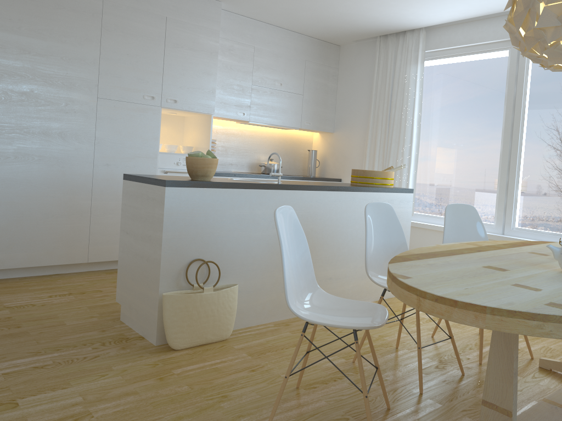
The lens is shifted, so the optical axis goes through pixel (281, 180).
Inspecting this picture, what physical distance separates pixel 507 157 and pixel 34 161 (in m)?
4.30

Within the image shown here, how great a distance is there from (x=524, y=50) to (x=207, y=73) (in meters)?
3.29

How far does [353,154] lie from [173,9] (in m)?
2.82

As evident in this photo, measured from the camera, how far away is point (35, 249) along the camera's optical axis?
13.1 ft

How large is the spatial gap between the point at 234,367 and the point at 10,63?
2922 mm

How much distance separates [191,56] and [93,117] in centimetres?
116

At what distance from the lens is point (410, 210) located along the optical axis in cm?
429

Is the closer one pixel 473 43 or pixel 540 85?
pixel 540 85

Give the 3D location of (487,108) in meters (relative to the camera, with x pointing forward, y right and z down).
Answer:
(4.97, 2.11, -0.73)

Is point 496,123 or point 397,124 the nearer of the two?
point 496,123

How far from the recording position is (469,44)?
5047 millimetres

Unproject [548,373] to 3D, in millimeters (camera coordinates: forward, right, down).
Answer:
(2778, 1527, 1106)

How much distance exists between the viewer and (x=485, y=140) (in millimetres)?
4967

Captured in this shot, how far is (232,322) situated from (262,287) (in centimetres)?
37

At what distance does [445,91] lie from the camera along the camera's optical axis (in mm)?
5332

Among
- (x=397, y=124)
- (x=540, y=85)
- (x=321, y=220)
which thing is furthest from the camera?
(x=397, y=124)

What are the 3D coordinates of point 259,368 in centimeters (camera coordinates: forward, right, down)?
(256, -11, 100)

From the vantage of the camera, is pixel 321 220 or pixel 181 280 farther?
pixel 321 220

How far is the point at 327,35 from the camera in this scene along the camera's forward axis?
5953 millimetres

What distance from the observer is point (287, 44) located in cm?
584

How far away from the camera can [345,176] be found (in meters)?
6.28

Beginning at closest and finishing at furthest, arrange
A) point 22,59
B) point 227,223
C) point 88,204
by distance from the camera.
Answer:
point 227,223 → point 22,59 → point 88,204

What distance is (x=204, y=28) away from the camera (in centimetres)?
487
